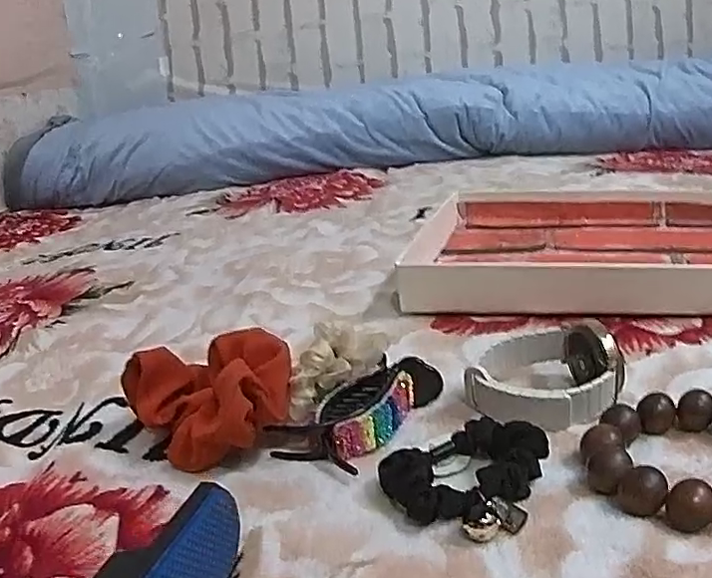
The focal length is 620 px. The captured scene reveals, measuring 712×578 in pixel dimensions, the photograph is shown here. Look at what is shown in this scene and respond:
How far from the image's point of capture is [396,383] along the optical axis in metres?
0.30

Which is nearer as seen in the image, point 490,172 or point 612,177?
point 612,177

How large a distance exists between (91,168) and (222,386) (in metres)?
1.00

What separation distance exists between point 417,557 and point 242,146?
947mm

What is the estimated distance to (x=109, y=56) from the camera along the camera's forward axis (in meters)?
1.45

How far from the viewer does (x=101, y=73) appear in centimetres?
146.3

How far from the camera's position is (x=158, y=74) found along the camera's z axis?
146.0 cm

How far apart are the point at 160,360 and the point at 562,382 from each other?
209mm

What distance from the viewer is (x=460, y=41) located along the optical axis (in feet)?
4.46

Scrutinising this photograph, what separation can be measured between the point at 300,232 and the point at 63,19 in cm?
114.3

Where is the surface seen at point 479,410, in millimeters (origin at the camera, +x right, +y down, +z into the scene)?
(59, 59, 293)

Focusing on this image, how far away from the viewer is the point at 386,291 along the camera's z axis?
18.47 inches

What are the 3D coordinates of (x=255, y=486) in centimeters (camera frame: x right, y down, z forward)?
(-4.6, 8.5, 25.9)

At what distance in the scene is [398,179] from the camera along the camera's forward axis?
0.93 m

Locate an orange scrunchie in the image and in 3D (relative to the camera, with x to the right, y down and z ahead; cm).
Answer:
[209,394], at (-6.9, 4.7, 27.9)

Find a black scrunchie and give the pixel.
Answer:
(464, 468)

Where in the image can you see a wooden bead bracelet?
[688, 453]

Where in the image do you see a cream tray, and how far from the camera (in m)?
(628,289), 0.366 m

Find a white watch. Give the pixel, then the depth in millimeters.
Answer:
(548, 374), 325 millimeters

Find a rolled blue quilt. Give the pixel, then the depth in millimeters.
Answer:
(489, 120), 991 millimeters

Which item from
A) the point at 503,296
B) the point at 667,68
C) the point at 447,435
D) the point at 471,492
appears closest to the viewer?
the point at 471,492

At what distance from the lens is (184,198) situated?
1.04 metres

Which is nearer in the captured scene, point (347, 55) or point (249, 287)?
point (249, 287)
